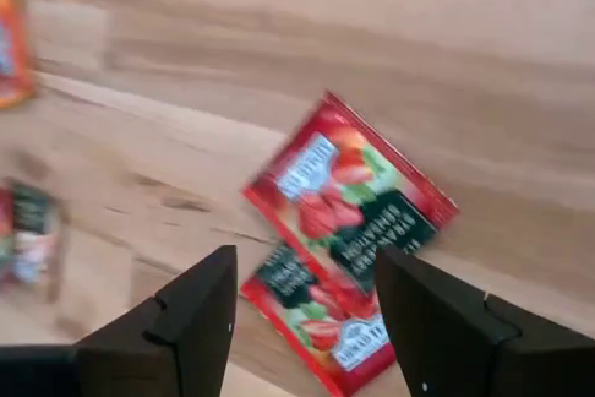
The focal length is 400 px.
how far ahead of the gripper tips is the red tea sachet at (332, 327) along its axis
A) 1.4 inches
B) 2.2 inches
B) 2.2 inches
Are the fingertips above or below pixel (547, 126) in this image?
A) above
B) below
B) below
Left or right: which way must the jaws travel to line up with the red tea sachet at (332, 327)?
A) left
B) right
B) right
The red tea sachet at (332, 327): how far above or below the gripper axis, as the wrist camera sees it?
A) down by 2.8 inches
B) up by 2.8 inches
A) down by 2.8 inches
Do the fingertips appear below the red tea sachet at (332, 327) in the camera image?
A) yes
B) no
B) no
